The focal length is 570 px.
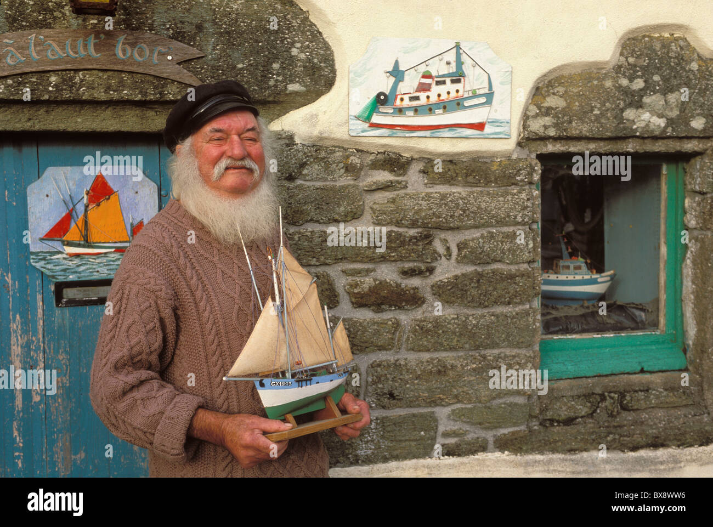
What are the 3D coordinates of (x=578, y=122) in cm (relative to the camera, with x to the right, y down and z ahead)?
(114, -72, 289)

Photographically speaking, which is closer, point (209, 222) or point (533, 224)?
point (209, 222)

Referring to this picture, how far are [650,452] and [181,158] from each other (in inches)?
111

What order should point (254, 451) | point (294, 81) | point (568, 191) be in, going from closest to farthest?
point (254, 451), point (294, 81), point (568, 191)

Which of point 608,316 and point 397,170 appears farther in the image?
point 608,316

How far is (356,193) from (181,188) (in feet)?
3.19

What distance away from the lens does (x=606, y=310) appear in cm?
335

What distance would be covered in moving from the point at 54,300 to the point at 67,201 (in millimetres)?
481

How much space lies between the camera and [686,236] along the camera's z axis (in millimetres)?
3176

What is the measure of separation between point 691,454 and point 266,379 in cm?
258

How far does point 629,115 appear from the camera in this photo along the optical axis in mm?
2932

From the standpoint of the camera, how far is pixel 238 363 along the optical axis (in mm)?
1743

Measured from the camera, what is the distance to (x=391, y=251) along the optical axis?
2.80 meters

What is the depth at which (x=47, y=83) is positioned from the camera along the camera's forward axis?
2463mm

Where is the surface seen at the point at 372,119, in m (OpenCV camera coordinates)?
(0.08, -0.70, 2.75)

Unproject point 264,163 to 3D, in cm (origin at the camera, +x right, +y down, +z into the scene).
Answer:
(-34, -37, 208)

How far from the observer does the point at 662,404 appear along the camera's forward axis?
10.1ft

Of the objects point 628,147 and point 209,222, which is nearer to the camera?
point 209,222

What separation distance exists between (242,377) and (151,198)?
4.54 feet

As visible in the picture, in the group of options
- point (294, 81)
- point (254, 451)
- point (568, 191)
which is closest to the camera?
point (254, 451)

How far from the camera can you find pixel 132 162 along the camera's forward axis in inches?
109

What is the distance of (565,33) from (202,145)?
6.56ft

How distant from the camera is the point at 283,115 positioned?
2.71 metres
